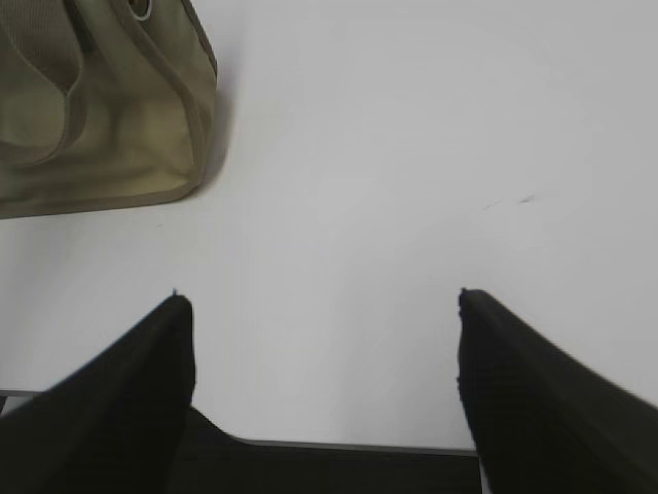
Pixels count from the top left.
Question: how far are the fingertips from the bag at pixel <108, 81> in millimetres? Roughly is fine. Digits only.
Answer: 322

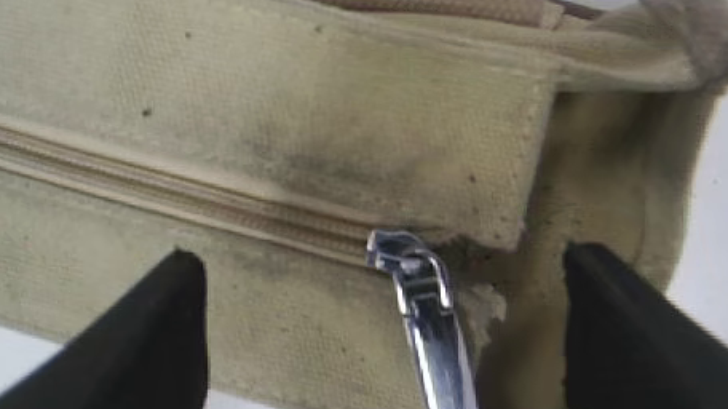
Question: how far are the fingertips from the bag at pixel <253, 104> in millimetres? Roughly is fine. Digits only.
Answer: 55

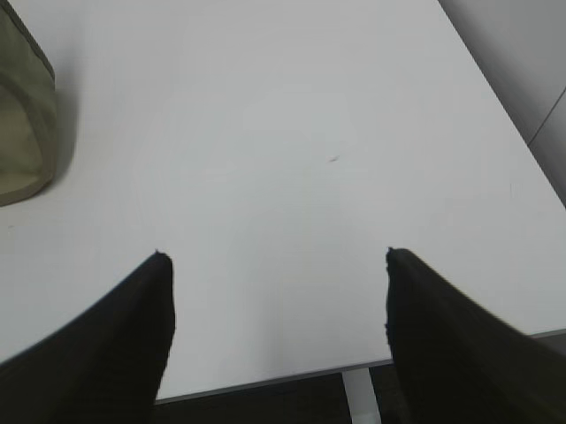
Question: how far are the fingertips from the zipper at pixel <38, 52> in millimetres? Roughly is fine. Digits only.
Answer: 409

